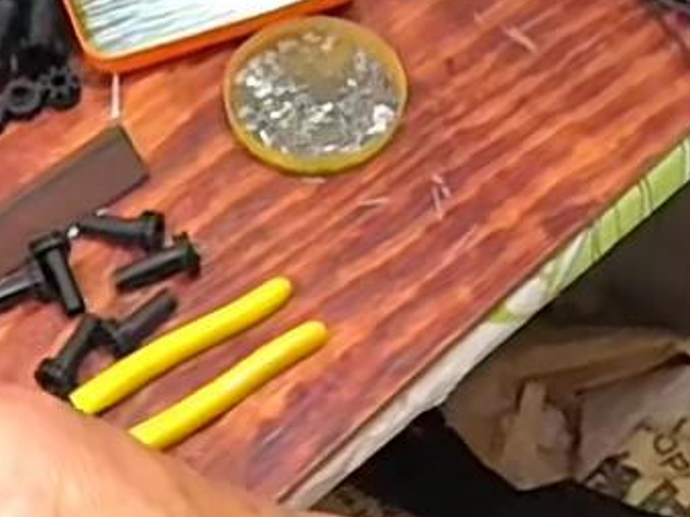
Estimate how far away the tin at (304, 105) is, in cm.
54.0
